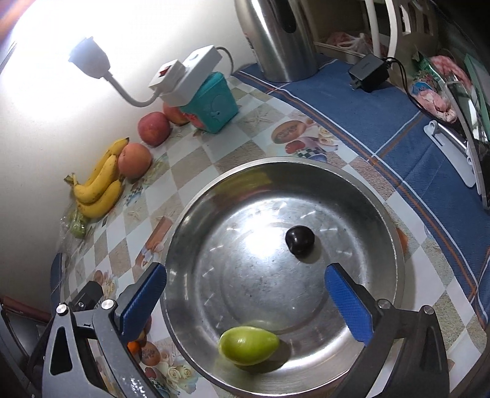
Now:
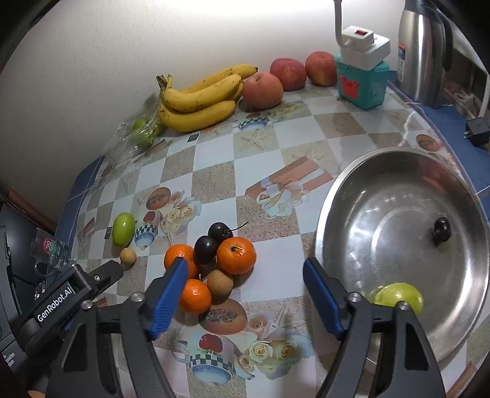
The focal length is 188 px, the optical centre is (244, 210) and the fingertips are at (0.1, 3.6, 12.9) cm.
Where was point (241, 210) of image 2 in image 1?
[135, 277]
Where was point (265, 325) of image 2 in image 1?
[169, 356]
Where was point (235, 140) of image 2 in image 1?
[125, 218]
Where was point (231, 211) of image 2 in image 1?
[131, 279]
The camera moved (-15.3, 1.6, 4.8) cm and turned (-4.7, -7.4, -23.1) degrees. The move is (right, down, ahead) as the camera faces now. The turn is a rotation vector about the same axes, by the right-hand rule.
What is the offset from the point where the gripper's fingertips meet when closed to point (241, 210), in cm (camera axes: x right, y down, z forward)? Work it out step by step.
Match in image 1: (135, 277)
Lens distortion: too large to triangulate
Depth ≈ 21.7 cm
Right of the camera = (x − centre x) × depth / focal length = (241 − 244) × 21.7 / 188 = -0.3 cm
Down from the camera = (y − centre y) × depth / focal length = (210 − 210) × 21.7 / 188 = 0.0 cm
Offset = (right, down, depth) − fingertips = (-0.3, 0.0, 21.7) − (0.1, 3.6, 12.9) = (-0.4, -3.6, 8.8) cm
Between the fingers? no
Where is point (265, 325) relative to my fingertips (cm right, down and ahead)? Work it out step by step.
Match in image 1: (169, 356)
Lens distortion: too large to triangulate
Depth ≈ 14.9 cm
Right of the camera ≈ 2.0 cm
Down from the camera ≈ 10.6 cm
Offset = (right, down, depth) − fingertips = (2.0, 10.6, 14.9) − (0.1, 3.6, 12.9) = (1.9, 7.0, 2.0) cm
Between the fingers? no
